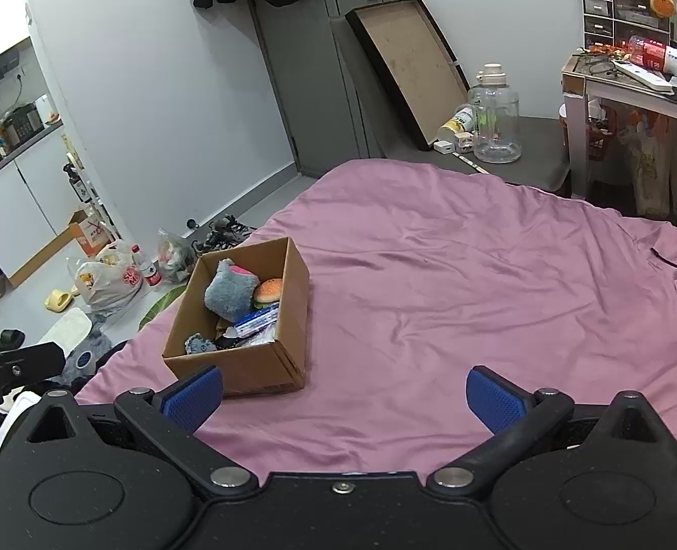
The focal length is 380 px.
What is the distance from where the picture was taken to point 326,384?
0.433 m

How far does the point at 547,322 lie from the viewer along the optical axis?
16.06 inches

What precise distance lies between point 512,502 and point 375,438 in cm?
34.1

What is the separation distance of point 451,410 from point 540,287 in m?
0.213

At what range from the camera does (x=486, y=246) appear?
1.770 feet

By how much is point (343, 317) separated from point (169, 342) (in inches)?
9.05

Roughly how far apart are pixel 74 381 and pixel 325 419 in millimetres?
1093

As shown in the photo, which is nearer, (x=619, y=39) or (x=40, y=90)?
(x=619, y=39)

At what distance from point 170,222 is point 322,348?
4.189ft

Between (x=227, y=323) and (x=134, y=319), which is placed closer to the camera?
(x=227, y=323)

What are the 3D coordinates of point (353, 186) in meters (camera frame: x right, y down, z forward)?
(0.030, -0.179, 0.755)

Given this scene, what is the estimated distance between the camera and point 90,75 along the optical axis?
1025mm

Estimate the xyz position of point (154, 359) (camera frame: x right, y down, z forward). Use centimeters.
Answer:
(-28.8, 13.1, 53.4)

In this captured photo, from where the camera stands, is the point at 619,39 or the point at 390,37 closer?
the point at 619,39

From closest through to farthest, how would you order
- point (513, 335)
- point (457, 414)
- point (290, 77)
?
point (457, 414), point (513, 335), point (290, 77)

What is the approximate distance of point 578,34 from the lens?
69.9 centimetres

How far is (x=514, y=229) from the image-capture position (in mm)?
548

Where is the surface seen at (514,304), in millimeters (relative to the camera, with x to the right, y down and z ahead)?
(223, 38, 445)

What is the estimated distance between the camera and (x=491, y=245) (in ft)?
1.770

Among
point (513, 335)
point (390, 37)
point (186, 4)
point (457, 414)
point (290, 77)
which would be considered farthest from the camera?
point (290, 77)

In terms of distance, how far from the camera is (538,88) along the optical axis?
0.891 meters

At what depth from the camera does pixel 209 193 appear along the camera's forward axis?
1596mm

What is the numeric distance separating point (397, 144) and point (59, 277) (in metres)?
1.999
